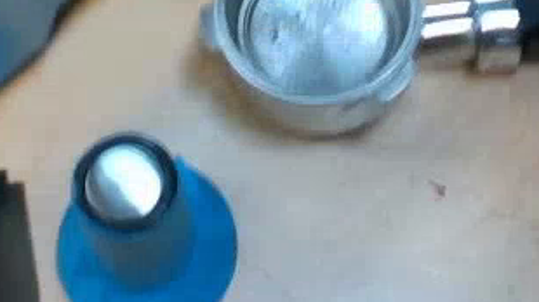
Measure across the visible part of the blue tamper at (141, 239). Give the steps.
Real size ≈ 5.0 cm
Endpoints: (63, 219), (235, 263)
Size in the image = √((235 − 63)² + (263 − 219)²) = 178 px
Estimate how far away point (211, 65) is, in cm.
33.2
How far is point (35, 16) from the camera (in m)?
0.31
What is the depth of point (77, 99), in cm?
32.6
